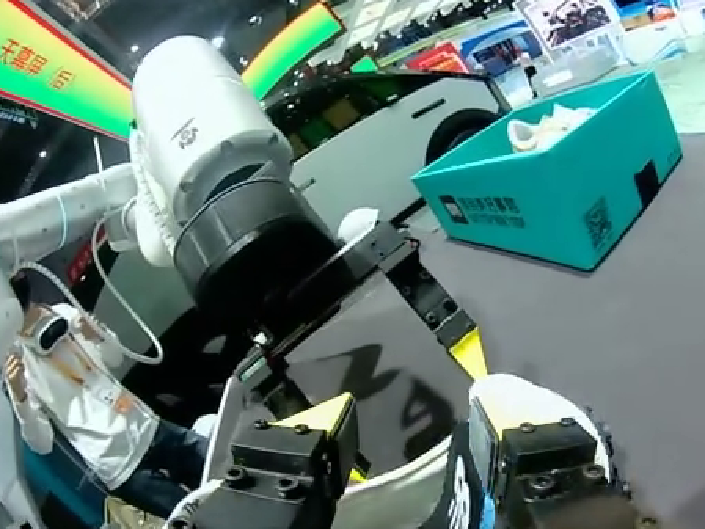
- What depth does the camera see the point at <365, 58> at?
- Roughly 6012 millimeters
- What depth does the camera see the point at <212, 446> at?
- Roughly 555 millimeters
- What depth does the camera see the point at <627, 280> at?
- Roughly 233 millimeters
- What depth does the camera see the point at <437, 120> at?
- Roughly 2515 millimeters
